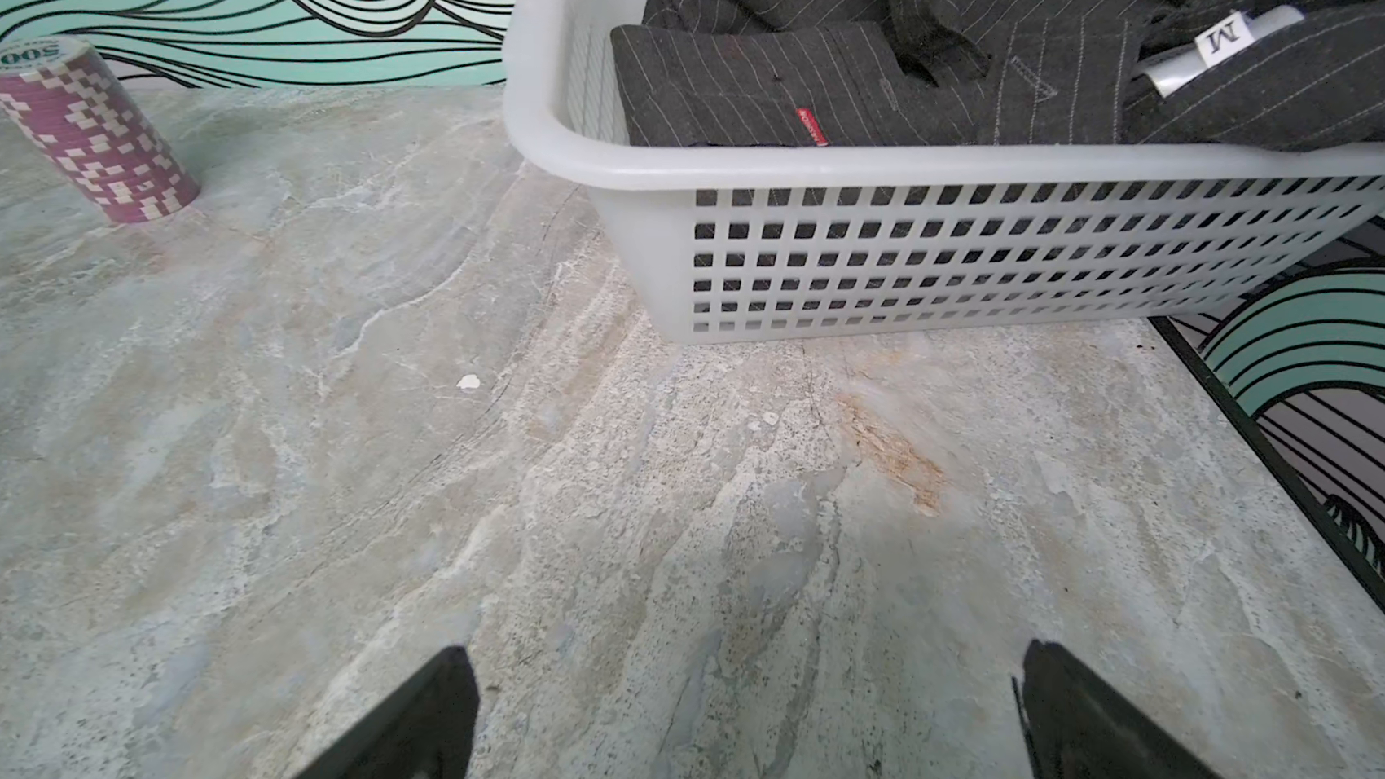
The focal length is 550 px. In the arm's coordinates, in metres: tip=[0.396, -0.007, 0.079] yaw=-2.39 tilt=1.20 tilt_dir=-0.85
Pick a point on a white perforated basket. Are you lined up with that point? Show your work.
White perforated basket: pixel (764, 240)
Going straight down, the gripper lands at: (720, 753)
Error right in the picture: about 0.008 m
Error up in the picture: about 0.117 m
Picture right, in the arm's axes = (cos(yaw), sin(yaw)) = (cos(-2.39), sin(-2.39)) = (-0.731, -0.683)
Picture up, in the arm's axes = (-sin(yaw), cos(yaw)) = (0.683, -0.731)
Move = error right * picture right + error up * picture up = 0.008 * (-0.731, -0.683) + 0.117 * (0.683, -0.731) = (0.074, -0.091) m
New position = tip + move = (0.396, -0.007) + (0.074, -0.091) = (0.470, -0.098) m
Distance to move = sqrt(0.074^2 + (-0.091)^2) = 0.117 m
Lined up (within 0.02 m)? 0.117 >= 0.02, so no
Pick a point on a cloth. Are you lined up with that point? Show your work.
Cloth: pixel (960, 16)
Going straight down, the gripper lands at: (720, 753)
Error right in the picture: about 0.108 m
Error up in the picture: about 0.275 m
Picture right, in the arm's axes = (cos(yaw), sin(yaw)) = (cos(-2.39), sin(-2.39)) = (-0.731, -0.683)
Picture up, in the arm's axes = (-sin(yaw), cos(yaw)) = (0.683, -0.731)
Move = error right * picture right + error up * picture up = 0.108 * (-0.731, -0.683) + 0.275 * (0.683, -0.731) = (0.109, -0.275) m
New position = tip + move = (0.396, -0.007) + (0.109, -0.275) = (0.505, -0.282) m
Distance to move = sqrt(0.109^2 + (-0.275)^2) = 0.296 m
Lined up (within 0.02 m)? 0.296 >= 0.02, so no
